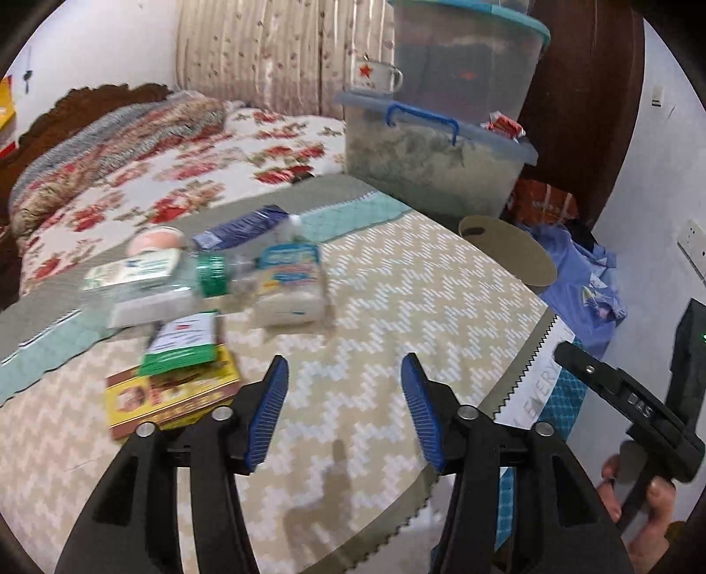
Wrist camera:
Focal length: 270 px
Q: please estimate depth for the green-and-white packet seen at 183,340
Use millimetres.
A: 187 mm
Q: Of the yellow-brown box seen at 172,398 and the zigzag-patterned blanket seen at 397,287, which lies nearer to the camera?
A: The yellow-brown box
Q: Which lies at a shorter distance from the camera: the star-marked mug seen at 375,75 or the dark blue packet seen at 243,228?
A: The dark blue packet
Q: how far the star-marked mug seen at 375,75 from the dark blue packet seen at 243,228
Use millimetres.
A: 466 mm
